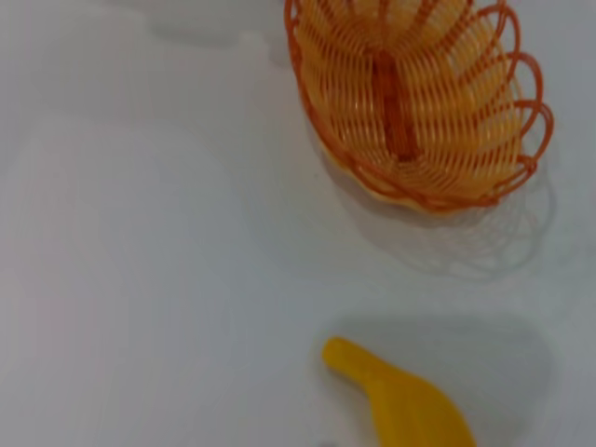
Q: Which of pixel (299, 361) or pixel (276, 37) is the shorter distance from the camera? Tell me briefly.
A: Pixel (299, 361) sits closer.
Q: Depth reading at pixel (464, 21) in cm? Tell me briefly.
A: Close to 31.0 cm.
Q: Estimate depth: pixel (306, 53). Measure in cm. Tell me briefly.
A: About 29.3 cm.
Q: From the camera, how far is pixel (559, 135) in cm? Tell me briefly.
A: That's 31.6 cm.
